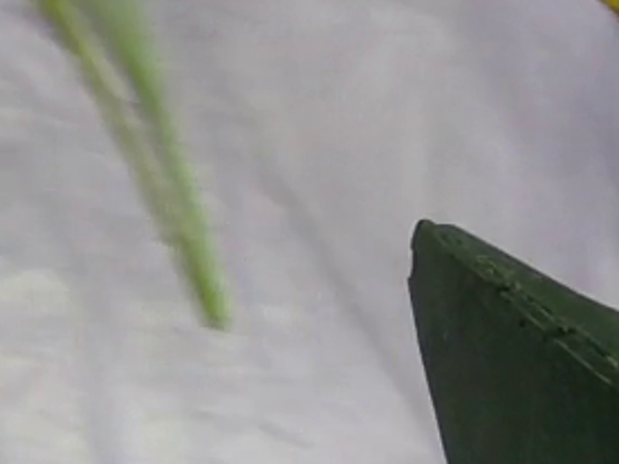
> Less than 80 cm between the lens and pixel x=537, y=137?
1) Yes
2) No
1
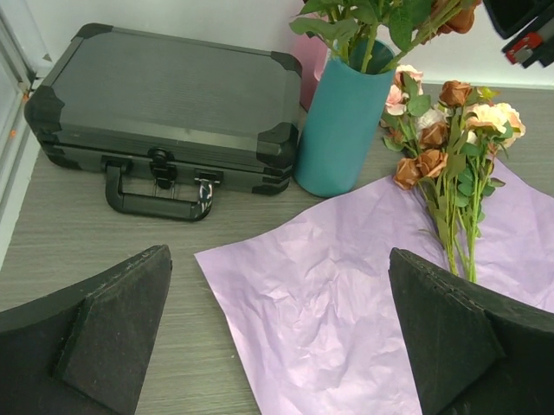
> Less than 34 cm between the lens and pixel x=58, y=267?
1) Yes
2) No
2
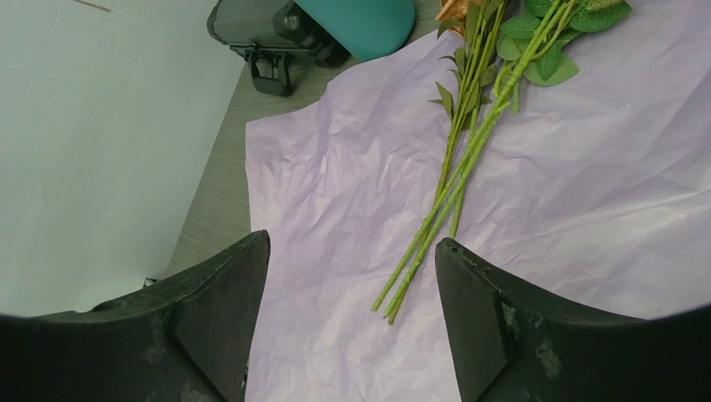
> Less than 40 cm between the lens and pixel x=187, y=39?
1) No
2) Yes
1
